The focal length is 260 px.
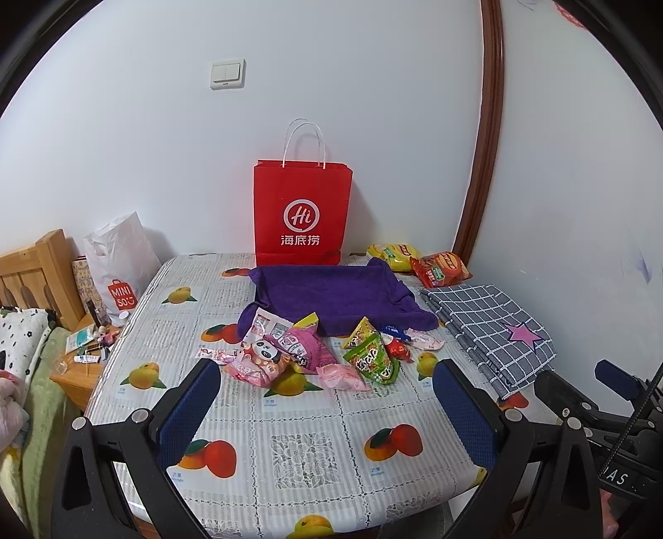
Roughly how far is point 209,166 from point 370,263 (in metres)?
0.517

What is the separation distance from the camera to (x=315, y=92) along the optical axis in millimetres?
518

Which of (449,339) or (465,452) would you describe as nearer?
(465,452)

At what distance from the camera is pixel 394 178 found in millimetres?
695

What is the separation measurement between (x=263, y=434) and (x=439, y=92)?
0.928 meters

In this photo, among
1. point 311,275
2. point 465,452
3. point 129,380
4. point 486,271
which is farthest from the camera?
point 486,271

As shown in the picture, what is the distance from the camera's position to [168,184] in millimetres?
575

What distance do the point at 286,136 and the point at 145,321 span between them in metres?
0.561

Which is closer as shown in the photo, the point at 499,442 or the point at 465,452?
the point at 499,442

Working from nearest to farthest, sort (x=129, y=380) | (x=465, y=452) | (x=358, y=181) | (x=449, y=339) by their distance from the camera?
(x=465, y=452) → (x=129, y=380) → (x=449, y=339) → (x=358, y=181)

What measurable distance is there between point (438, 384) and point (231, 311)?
467mm

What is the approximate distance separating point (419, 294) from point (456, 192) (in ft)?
1.383

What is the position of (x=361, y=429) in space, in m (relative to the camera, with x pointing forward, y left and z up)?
(0.306, -0.049, -0.193)

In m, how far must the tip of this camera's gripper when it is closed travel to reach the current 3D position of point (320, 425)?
0.232

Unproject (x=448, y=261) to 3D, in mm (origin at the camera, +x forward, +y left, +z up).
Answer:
(684, -359, 76)

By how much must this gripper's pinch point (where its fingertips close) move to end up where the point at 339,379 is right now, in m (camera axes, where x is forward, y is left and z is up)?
(0.214, -0.020, -0.095)

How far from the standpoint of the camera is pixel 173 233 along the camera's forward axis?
2.157ft

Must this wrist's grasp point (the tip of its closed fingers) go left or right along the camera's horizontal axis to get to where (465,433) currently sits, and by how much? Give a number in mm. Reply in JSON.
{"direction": "right", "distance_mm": 51}

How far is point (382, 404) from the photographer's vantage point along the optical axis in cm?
34.0

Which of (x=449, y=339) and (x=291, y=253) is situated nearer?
(x=449, y=339)

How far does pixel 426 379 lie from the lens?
1.254ft

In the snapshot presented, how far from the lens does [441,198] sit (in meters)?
0.756

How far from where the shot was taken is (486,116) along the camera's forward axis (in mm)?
570

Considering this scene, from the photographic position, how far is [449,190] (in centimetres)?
74.3

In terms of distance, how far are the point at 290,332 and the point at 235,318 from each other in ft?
0.499

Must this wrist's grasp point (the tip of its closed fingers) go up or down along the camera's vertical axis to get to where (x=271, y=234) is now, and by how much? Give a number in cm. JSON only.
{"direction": "up", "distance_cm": 16.5}

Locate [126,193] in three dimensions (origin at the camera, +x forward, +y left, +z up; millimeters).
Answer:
(547, 600, 284)
